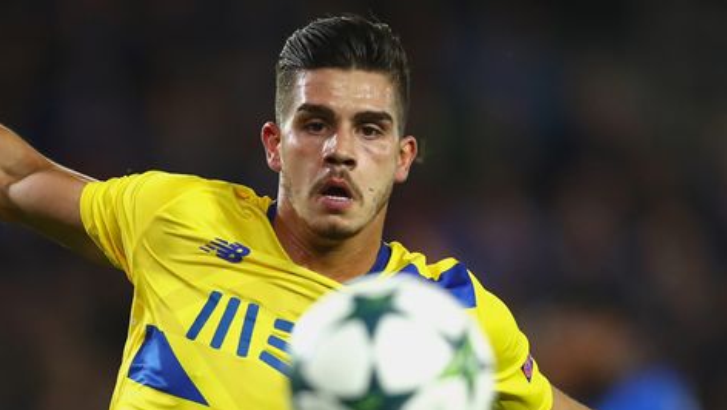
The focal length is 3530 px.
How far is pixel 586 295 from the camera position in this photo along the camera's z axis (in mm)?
14504

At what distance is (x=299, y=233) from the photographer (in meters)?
8.84

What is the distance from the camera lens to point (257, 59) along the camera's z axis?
21308mm

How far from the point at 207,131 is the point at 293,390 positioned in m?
13.0

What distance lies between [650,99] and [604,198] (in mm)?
1226

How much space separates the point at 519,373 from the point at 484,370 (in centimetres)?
126

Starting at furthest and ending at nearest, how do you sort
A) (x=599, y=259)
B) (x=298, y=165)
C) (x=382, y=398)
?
(x=599, y=259)
(x=298, y=165)
(x=382, y=398)

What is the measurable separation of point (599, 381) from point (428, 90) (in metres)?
7.56

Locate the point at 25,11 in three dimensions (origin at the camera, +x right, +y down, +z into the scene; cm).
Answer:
(-202, -116, 2108)

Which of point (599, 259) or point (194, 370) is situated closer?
point (194, 370)

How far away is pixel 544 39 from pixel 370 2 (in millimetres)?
1140

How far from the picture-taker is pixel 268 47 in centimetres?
2145

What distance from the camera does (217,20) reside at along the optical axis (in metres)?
21.7

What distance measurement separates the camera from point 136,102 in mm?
20668

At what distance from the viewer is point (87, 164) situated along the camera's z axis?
64.7ft

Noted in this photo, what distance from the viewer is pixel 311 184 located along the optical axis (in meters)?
8.62

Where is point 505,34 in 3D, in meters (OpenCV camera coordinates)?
(0.89, -1.06, 22.04)

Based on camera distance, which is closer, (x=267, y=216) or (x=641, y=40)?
(x=267, y=216)

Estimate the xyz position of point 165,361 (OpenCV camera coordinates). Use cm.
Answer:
(-47, 37, 840)

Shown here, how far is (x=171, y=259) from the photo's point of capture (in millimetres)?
8632

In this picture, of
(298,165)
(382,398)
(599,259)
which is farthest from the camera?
(599,259)

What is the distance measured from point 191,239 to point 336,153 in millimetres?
440
